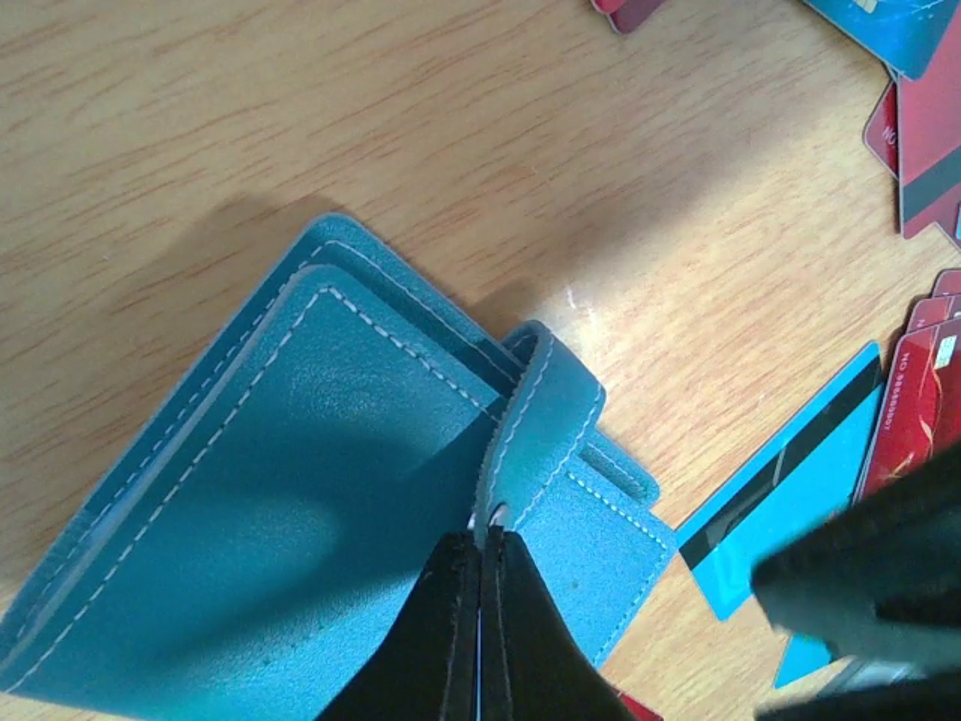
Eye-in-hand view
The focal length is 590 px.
camera range to the red plastic VIP card seen at (882,126) (millimeters) ... 138
range to the red credit card seen at (928,311) from gripper tips (millimeters) ... 164
claw alignment to the red plastic VIP card seen at (882,126) (millimeters) ... 95 to the right / 61 up
